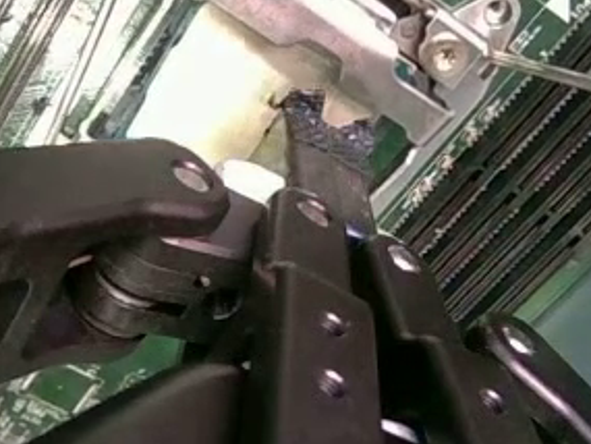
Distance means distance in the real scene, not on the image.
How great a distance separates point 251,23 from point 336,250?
0.06 m

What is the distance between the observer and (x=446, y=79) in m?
0.17

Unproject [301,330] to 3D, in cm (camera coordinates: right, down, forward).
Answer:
(0.1, 1.2, 8.9)

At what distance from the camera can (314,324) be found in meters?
0.09

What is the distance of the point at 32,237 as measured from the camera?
87mm

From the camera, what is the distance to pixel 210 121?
6.60 inches

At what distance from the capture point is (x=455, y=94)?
0.17m

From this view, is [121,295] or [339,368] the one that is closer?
[339,368]

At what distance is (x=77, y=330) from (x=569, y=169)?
12.1cm

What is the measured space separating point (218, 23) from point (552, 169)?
8.2 cm

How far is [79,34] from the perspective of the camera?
0.535 feet

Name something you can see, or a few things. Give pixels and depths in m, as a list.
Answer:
- silver cover [305, 5]: 0.150 m

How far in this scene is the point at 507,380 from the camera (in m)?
0.10

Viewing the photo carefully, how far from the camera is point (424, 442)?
95 mm

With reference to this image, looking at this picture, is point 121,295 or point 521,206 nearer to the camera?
point 121,295

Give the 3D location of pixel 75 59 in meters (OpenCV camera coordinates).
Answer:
(-0.045, -0.033, 0.166)

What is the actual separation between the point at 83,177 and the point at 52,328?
0.87 inches

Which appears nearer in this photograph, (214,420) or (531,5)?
(214,420)
